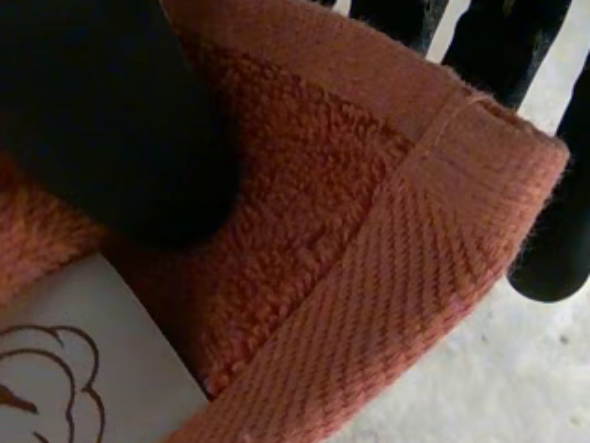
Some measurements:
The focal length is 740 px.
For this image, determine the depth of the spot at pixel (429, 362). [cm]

69.4 centimetres.

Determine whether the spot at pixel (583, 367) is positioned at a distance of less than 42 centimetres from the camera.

No.

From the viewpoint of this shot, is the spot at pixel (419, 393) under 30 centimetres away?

No.

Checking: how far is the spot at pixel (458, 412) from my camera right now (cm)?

65.9 centimetres.

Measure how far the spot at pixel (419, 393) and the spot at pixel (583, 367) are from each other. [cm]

15.9 centimetres.

